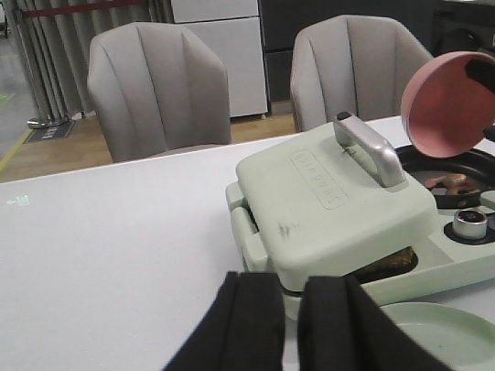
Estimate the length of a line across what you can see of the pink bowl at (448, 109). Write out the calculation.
True size ≈ 12.5 cm
Edges: (446, 53), (456, 154)
Apparent size = √((456 - 446)² + (154 - 53)²) = 101 px
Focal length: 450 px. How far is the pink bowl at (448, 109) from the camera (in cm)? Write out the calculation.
Depth = focal length × true size / apparent size = 450 × 12.5 / 101 = 55.7 cm
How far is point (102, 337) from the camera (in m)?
0.468
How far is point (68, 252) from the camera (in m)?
0.617
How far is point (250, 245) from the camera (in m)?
0.456
